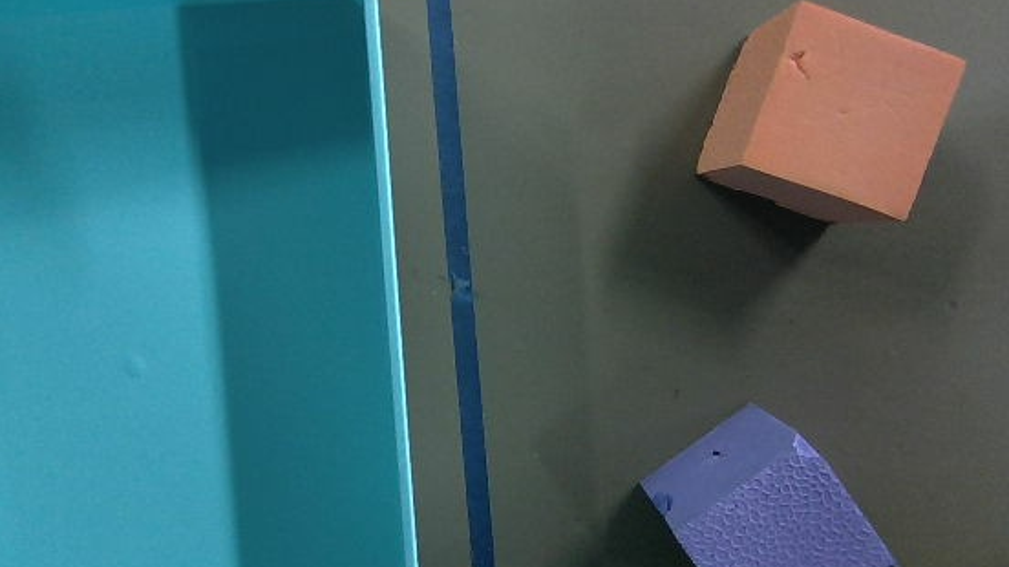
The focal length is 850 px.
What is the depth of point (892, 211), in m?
0.302
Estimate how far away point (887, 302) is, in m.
0.361
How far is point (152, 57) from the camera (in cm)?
35.8
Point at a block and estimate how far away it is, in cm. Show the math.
Pixel: (836, 103)
Endpoints: (728, 79), (931, 155)
Span in pixels = √((931 - 728)² + (155 - 79)²) = 217 px
Real span ≈ 8.1 cm
Depth = focal length × real span / span in pixels = 850 × 8.1 / 217 = 31.7 cm
